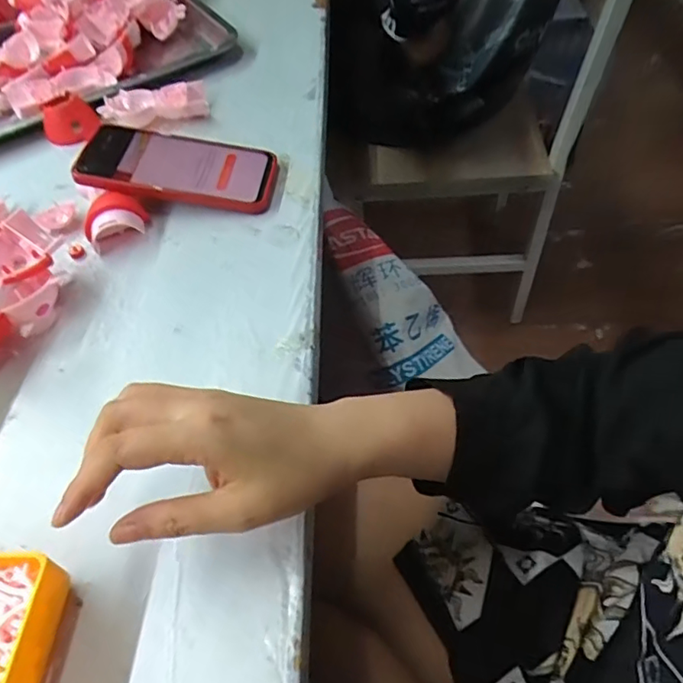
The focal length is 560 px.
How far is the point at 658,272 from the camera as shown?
50.80 inches

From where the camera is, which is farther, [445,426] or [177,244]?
[177,244]

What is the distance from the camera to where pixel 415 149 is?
0.983 m

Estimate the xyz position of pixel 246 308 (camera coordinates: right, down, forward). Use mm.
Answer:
(-71, -25, 422)

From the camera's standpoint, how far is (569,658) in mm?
398

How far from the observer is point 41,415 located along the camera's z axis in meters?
0.380

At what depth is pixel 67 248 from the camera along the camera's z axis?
1.552 feet

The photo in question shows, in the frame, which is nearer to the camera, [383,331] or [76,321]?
[76,321]

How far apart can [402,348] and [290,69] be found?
40.3 cm

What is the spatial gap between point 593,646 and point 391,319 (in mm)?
519

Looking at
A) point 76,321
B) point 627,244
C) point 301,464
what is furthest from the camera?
point 627,244

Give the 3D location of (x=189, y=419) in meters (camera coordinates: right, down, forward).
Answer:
(-0.072, 0.037, 0.267)

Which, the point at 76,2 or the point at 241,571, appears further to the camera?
the point at 76,2

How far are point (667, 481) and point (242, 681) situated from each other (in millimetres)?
257

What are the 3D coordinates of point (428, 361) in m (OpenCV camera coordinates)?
(0.132, 0.031, 0.850)

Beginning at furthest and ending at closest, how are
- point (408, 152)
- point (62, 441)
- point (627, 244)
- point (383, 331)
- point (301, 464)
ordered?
point (627, 244) → point (408, 152) → point (383, 331) → point (62, 441) → point (301, 464)

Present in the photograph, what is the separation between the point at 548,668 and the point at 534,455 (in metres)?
0.176

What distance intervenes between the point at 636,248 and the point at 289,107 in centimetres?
101.7

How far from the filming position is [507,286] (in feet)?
3.781

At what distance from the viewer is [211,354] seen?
40.1 cm

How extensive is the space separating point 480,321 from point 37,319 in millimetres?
971

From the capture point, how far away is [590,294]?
1.319m

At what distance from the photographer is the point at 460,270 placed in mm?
1116
